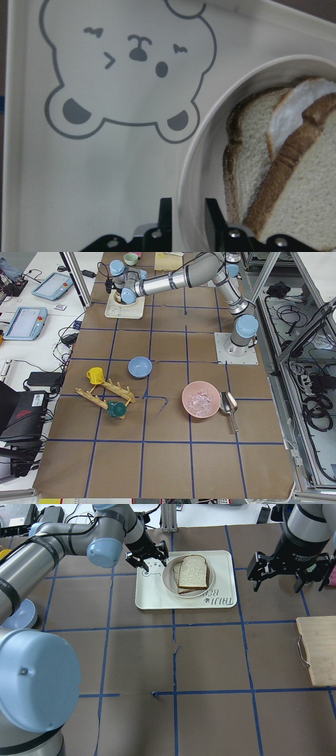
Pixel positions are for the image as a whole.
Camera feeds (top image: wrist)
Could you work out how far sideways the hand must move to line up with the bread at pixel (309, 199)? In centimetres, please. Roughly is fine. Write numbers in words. Right: ten centimetres.
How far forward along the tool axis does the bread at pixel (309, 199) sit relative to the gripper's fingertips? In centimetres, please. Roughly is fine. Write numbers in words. Four centimetres.
